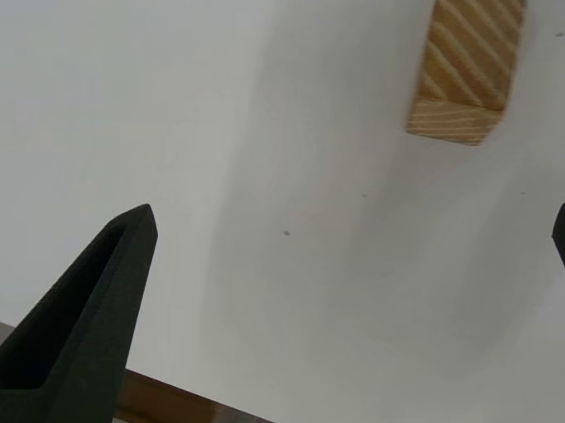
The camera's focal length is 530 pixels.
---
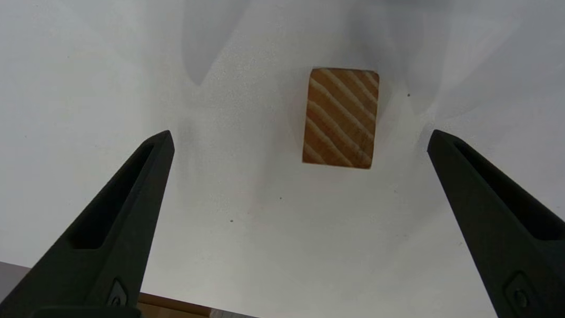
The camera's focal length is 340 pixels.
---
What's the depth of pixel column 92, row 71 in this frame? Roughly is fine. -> 0.14 metres.
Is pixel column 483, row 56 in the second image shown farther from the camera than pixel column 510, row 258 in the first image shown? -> No.
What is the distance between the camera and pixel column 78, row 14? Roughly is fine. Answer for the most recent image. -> 0.12 metres.
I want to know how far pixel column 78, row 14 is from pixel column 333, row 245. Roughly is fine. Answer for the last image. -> 0.17 metres.
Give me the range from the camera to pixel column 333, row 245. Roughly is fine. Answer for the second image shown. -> 0.20 metres.
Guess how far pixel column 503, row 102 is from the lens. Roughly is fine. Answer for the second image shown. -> 0.12 metres.
